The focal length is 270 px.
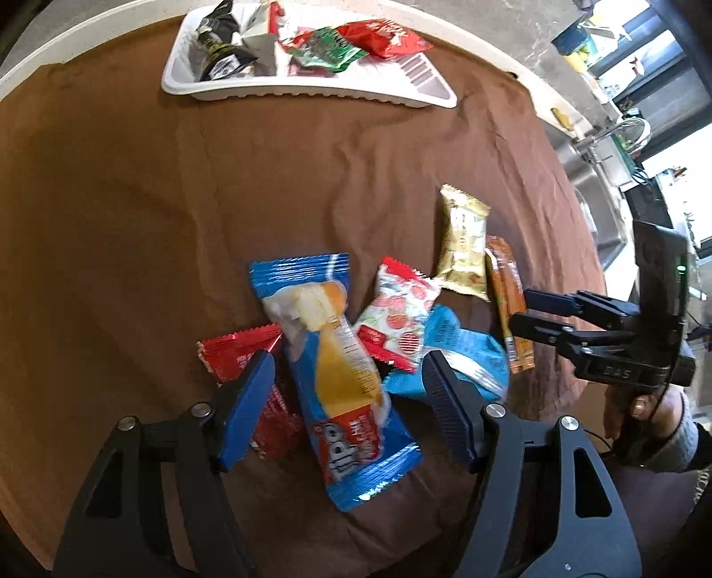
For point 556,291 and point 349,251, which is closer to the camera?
point 349,251

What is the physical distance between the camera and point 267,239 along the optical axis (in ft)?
0.510

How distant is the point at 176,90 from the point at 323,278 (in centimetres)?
16.6

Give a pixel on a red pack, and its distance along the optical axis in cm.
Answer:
[231,355], 12.7 cm

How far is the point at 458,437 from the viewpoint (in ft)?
0.222

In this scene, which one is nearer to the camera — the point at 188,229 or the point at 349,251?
the point at 188,229

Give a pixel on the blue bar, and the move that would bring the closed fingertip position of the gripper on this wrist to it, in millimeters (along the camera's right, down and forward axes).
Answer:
(337, 382), offset (-4, 10, -9)

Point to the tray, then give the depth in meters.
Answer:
(311, 90), 0.182 meters

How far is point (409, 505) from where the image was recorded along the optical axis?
14.3cm

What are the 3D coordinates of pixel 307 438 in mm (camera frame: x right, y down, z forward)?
(-23, 85, 135)

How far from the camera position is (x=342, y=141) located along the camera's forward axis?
7.55 inches

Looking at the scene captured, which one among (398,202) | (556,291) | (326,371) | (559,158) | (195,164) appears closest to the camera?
(326,371)

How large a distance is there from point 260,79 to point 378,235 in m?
0.144

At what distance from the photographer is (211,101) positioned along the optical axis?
0.159m

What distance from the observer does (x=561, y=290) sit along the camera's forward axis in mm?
267

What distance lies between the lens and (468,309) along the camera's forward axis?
0.650ft

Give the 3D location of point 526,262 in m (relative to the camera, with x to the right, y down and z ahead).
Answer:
(0.187, -0.025, 0.243)

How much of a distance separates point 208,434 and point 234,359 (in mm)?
67

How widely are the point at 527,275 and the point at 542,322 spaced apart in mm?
96

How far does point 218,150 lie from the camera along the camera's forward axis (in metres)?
0.155
